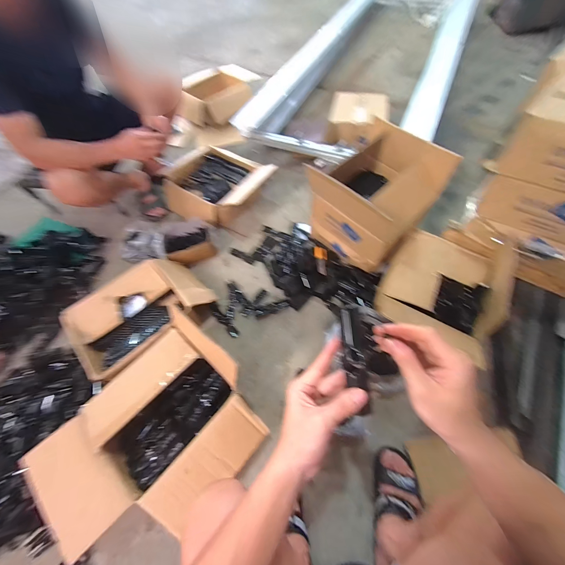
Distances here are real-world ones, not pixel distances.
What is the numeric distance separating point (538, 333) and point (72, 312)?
1.467 metres

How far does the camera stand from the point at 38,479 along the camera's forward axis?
576mm

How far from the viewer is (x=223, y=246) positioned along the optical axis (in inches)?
42.65

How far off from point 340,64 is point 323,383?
2150 mm

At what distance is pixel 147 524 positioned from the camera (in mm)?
642

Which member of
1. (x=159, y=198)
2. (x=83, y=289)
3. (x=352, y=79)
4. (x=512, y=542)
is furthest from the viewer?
(x=352, y=79)

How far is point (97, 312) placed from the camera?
805 millimetres

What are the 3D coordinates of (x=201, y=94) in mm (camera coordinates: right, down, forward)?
(-530, -1222, 1649)

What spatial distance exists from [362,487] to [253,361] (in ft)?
1.476

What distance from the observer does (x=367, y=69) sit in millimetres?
1730

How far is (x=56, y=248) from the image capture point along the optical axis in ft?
3.406

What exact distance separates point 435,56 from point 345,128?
0.804 m

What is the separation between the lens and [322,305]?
3.022 ft

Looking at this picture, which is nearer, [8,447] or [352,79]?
[8,447]

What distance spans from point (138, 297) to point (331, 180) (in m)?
0.741

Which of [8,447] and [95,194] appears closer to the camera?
[8,447]

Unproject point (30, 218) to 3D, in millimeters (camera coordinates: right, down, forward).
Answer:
(-1202, -304, 1206)

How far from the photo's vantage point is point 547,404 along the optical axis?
69.5 cm

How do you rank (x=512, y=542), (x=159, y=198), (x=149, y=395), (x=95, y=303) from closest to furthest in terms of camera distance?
1. (x=512, y=542)
2. (x=149, y=395)
3. (x=95, y=303)
4. (x=159, y=198)

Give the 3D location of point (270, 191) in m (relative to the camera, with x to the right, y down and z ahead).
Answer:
(-0.059, -0.437, 1.219)

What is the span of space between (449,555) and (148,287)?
3.134ft

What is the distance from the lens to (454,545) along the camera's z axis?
0.375 m

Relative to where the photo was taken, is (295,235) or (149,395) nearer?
(149,395)
